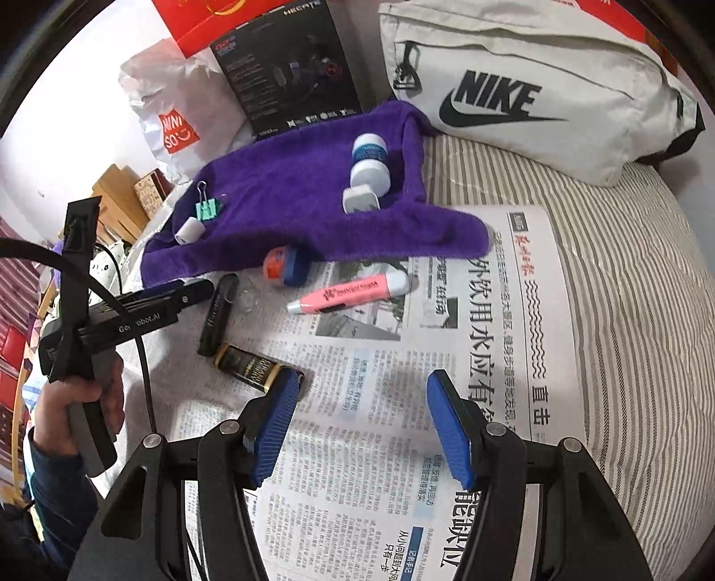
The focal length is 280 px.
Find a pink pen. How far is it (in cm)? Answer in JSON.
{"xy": [349, 293], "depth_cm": 18.8}
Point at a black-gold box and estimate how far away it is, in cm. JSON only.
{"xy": [250, 369], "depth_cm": 17.6}
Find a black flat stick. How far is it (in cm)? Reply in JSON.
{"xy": [219, 315], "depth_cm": 21.2}
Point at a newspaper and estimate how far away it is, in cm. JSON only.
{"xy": [402, 447], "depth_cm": 13.4}
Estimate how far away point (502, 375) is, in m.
0.142
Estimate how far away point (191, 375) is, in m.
0.197
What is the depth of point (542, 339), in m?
0.143
